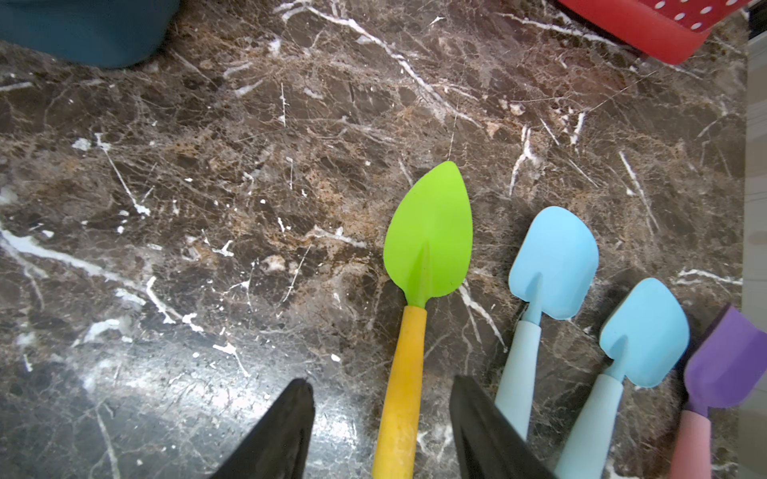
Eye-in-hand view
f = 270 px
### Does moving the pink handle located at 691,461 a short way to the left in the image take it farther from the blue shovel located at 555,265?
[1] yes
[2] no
2

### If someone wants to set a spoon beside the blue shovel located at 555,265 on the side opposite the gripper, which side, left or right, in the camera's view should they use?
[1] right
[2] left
1

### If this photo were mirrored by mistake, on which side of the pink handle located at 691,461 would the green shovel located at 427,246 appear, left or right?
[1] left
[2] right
2

